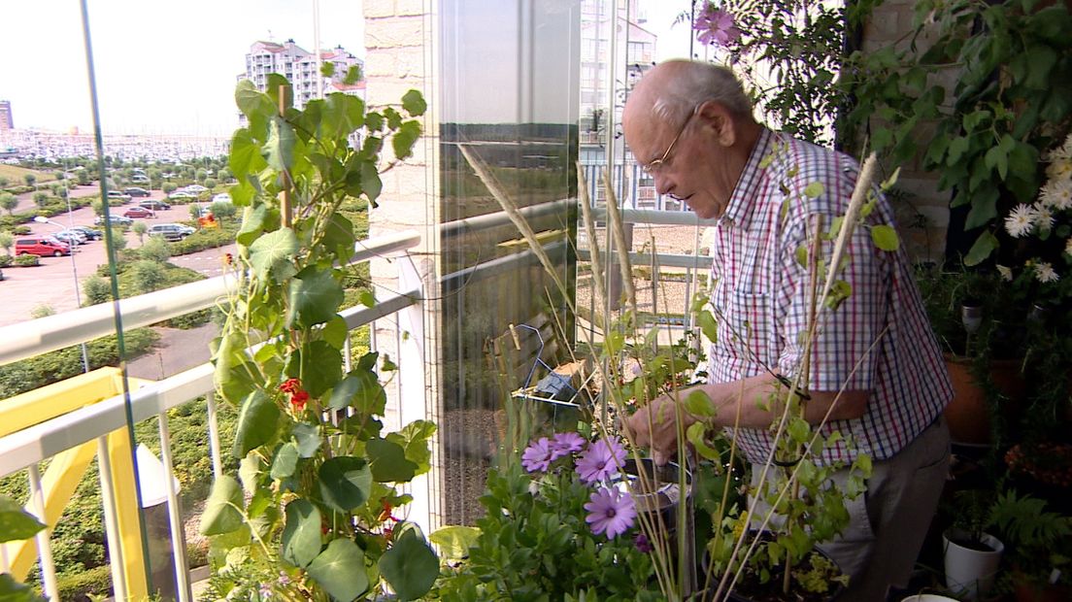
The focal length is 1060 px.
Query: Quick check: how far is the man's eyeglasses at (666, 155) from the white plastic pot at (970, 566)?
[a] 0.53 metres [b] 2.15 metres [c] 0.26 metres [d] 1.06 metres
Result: [d] 1.06 metres
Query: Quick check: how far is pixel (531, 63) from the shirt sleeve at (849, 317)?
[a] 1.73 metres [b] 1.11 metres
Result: [b] 1.11 metres
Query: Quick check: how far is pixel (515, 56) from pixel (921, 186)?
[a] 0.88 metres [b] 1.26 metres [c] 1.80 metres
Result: [b] 1.26 metres
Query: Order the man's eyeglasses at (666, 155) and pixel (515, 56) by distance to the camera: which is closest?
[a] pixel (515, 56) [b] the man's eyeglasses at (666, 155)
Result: [b] the man's eyeglasses at (666, 155)
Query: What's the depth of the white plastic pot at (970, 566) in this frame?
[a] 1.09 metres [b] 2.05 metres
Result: [b] 2.05 metres
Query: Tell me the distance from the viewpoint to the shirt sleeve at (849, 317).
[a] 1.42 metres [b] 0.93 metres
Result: [a] 1.42 metres
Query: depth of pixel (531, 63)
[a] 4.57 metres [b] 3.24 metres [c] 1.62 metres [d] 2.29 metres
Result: [d] 2.29 metres
